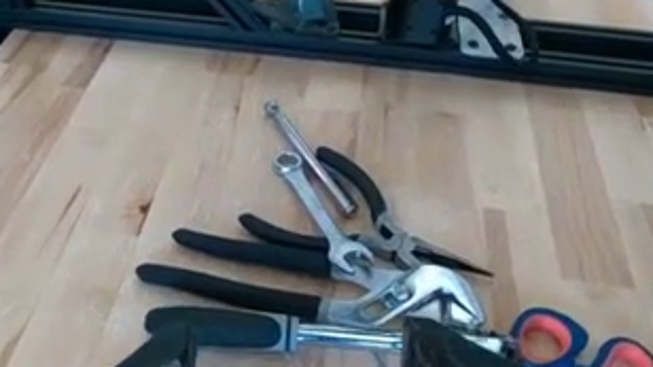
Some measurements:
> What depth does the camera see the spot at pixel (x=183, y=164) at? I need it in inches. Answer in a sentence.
In camera coordinates, the spot at pixel (x=183, y=164) has a depth of 19.2 inches.
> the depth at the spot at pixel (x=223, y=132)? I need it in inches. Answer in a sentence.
The range from the camera to the spot at pixel (x=223, y=132) is 20.4 inches.
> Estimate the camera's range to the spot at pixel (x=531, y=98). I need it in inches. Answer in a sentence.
The camera sees the spot at pixel (x=531, y=98) at a depth of 23.1 inches.
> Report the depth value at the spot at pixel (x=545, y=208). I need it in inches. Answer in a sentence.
Along the camera's viewing axis, the spot at pixel (x=545, y=208) is 19.2 inches out.
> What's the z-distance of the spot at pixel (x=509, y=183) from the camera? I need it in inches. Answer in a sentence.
The depth of the spot at pixel (x=509, y=183) is 19.9 inches.
